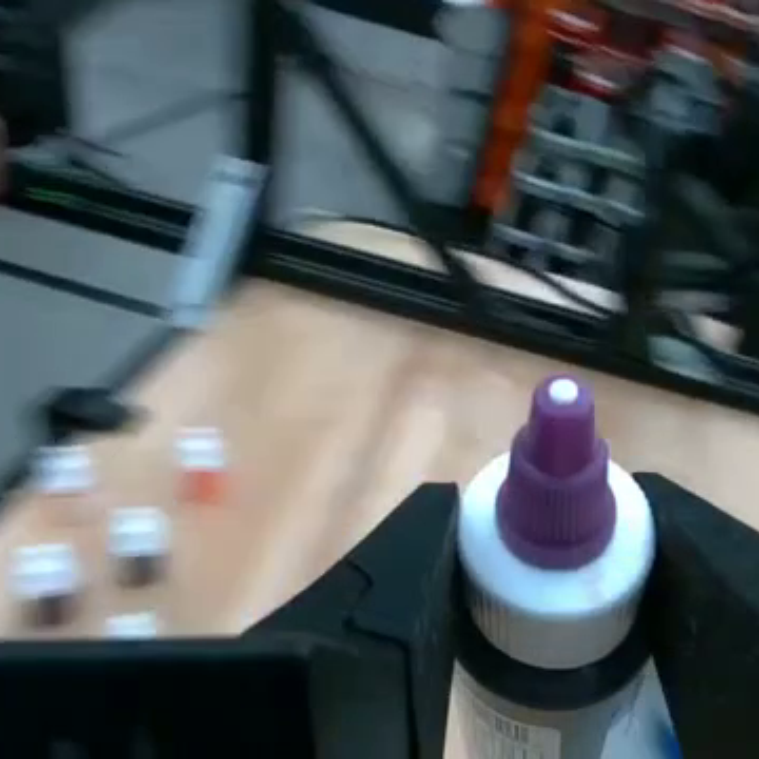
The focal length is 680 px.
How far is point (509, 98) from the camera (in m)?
2.336
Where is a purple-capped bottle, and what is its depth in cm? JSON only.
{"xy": [553, 515], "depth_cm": 7.9}
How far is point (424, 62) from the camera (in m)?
3.699
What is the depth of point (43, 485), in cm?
39.1
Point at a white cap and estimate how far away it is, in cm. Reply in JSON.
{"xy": [47, 561], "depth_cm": 30.7}
